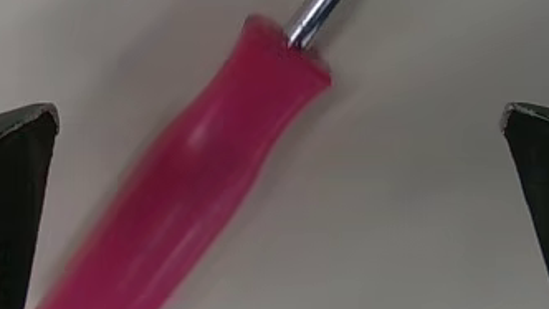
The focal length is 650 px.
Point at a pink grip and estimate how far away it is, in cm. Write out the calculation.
Location: (181, 195)
Endpoints: (125, 182), (209, 245)
Apparent size = sqrt((209 - 125)**2 + (245 - 182)**2) = 105 px
Real size ~ 2.0 cm
Depth = focal length * real size / apparent size = 650 * 2.0 / 105 = 12.4 cm
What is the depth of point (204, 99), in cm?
12.2
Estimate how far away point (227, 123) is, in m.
0.120
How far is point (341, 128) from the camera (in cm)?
12.5
